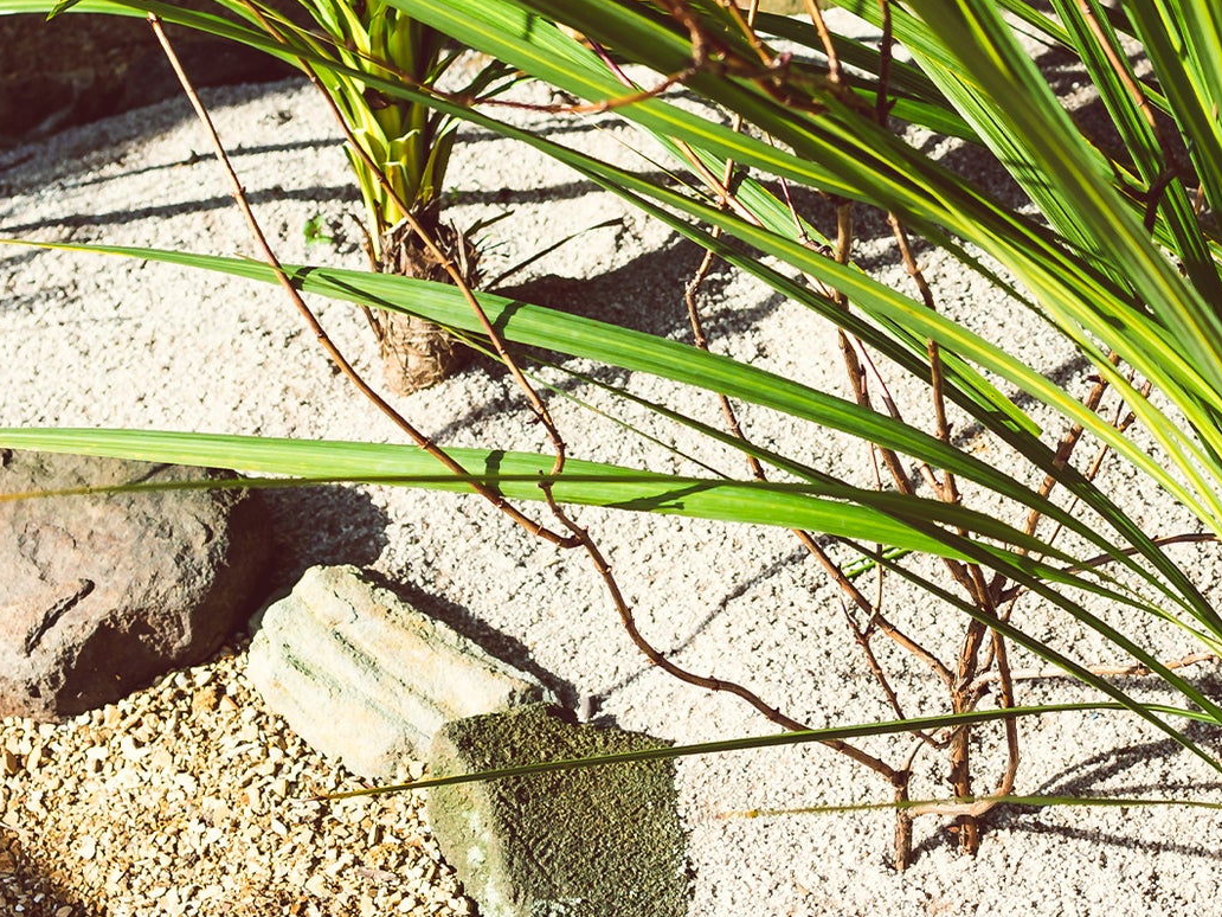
Relative to the camera, the gray rock at <373, 672> sits at a depth of 183 cm.
Between the gray rock at <373, 672> and the fibrous trunk base at <413, 333>, the distance is 27 cm.
The physical length of the fibrous trunk base at <413, 333> comes to roughly 12 cm.
For the fibrous trunk base at <413, 333>, the width is 8 cm.
